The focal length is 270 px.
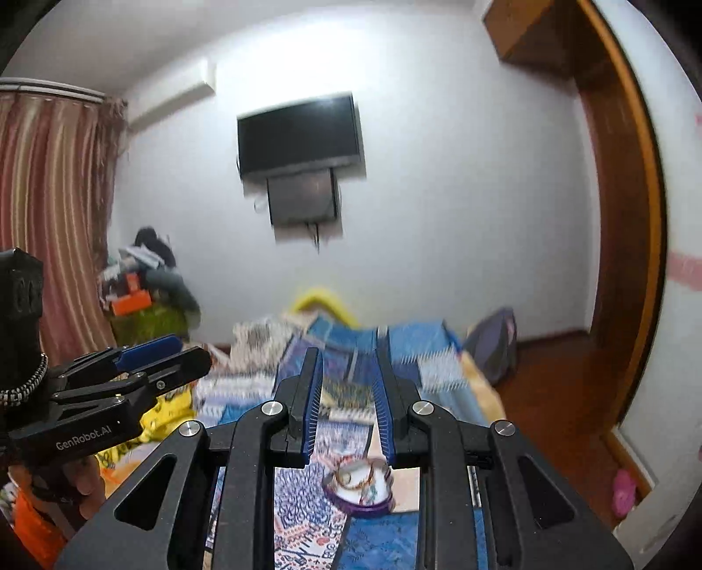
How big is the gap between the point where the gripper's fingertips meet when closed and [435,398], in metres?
0.586

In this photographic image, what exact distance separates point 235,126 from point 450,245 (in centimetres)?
157.4

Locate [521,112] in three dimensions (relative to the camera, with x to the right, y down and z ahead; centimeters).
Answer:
(118.5, -117.1, 120.1)

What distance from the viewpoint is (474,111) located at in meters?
1.260

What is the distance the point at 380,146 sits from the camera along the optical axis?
1.403m

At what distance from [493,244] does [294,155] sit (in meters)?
1.303

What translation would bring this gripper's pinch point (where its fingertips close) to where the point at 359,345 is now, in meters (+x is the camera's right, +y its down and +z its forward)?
(0.062, 0.158, 0.819)

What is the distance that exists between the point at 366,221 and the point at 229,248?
898 millimetres

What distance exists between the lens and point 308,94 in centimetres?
135.5

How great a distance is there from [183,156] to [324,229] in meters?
1.198

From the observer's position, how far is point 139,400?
100 mm

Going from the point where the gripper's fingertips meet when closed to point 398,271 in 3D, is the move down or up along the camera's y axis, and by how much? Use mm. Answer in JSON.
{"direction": "up", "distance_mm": 147}

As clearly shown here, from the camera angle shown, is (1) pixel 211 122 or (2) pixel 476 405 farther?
(1) pixel 211 122

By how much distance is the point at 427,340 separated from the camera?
85.7 centimetres

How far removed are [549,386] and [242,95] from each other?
2674 mm

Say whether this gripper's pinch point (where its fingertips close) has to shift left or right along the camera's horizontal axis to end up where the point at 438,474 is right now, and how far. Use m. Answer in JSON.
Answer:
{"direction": "right", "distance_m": 0.023}

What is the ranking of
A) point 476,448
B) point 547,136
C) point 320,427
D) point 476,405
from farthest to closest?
point 547,136
point 476,405
point 320,427
point 476,448

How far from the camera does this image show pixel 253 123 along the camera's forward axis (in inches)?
53.76

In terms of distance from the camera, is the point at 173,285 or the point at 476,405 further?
the point at 173,285

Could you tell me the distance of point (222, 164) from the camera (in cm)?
152.6

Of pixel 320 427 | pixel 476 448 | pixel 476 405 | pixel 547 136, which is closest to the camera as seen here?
pixel 476 448

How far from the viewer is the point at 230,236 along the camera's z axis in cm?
164.2

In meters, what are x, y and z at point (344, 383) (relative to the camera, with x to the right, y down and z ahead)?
(0.005, 0.204, 0.571)

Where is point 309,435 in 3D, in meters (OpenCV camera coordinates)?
(-0.010, 0.044, 0.074)

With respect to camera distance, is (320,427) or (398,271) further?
(398,271)

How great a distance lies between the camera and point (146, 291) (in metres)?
1.377

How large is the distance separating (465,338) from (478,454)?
5.563 ft
